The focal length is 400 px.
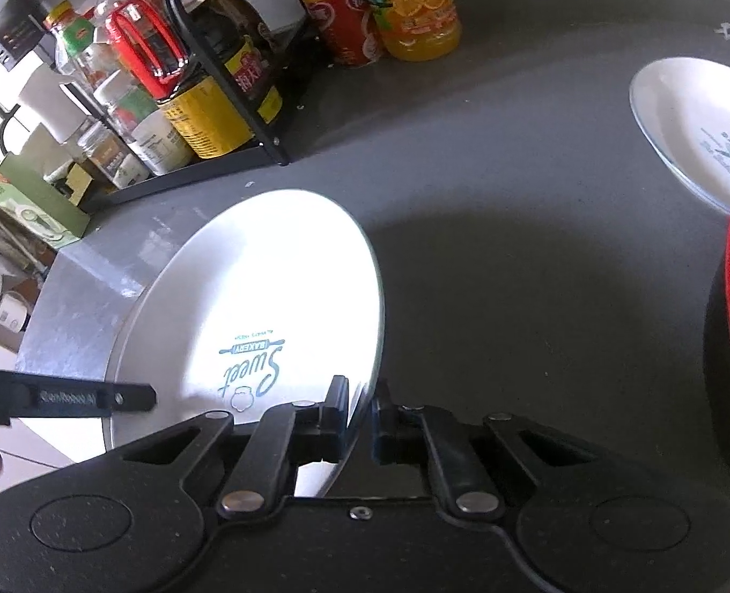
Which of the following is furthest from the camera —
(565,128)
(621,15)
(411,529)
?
(621,15)

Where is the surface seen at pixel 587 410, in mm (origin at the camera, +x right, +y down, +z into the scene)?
(111, 57, 172)

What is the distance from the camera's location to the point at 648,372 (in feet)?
0.548

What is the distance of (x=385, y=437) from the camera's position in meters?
0.094

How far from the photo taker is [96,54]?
29.9cm

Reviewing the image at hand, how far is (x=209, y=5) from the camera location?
0.255m

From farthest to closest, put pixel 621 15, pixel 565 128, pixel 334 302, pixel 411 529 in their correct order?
pixel 621 15 → pixel 565 128 → pixel 334 302 → pixel 411 529

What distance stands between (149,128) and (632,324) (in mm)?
449

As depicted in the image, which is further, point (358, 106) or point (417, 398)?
point (358, 106)

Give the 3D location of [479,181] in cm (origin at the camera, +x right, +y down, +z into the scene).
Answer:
(7.8, -7.8, 25.8)

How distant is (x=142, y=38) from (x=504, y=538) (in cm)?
36.9

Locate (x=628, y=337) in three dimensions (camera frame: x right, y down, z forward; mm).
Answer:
(140, 22, 179)

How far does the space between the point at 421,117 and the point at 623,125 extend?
166mm

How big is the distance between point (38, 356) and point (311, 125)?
0.432 metres

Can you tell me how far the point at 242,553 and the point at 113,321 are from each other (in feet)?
1.214

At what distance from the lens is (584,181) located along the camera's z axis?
228 millimetres

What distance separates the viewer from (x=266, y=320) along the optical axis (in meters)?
0.211

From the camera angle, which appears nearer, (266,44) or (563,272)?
(563,272)

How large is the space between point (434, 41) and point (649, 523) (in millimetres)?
398

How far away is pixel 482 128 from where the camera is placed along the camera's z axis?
0.279 m

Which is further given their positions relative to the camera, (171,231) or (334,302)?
(171,231)

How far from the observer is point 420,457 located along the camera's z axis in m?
0.095

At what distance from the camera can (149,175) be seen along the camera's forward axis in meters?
0.428
